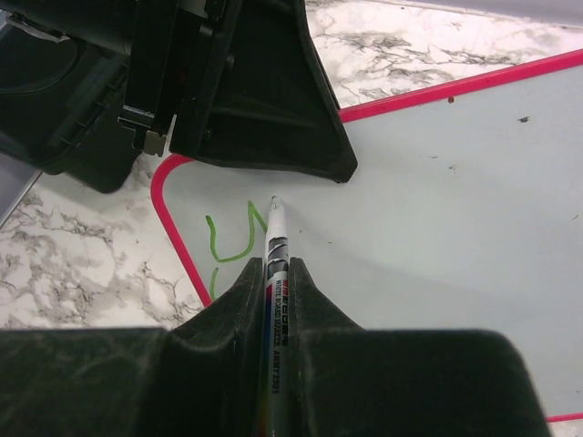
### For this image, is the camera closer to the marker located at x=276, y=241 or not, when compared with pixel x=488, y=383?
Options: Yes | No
No

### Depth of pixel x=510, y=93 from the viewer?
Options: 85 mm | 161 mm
161 mm

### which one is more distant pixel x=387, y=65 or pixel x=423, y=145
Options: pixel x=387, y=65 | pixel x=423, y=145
pixel x=387, y=65

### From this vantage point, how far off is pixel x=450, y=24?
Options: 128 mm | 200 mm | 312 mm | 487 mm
487 mm

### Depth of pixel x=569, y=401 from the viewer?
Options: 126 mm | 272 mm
272 mm

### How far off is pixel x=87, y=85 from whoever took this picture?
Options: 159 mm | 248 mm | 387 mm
387 mm

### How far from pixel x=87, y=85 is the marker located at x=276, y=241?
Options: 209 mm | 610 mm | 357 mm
357 mm

